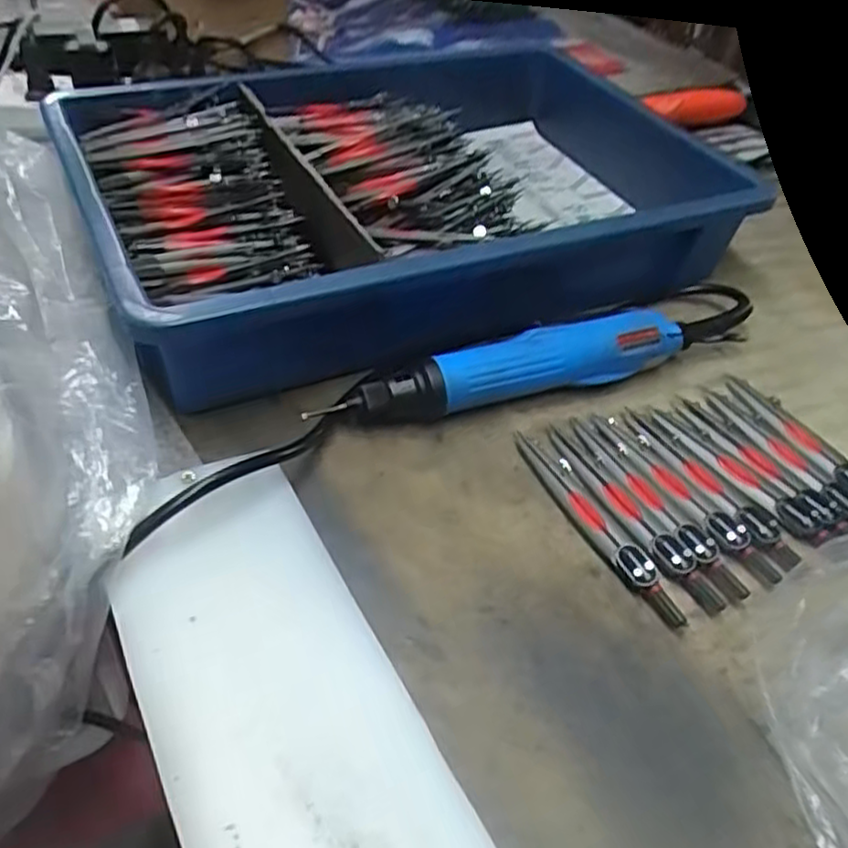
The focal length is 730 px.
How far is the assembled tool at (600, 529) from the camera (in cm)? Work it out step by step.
Opposite edges: (518, 432), (686, 625)
Real size across the line of sight ≈ 12.9 cm
Size in pixels = sqrt((686 - 518)^2 + (625 - 432)^2) = 256 px
Depth = focal length * real size / size in pixels = 730 * 12.9 / 256 = 36.8 cm
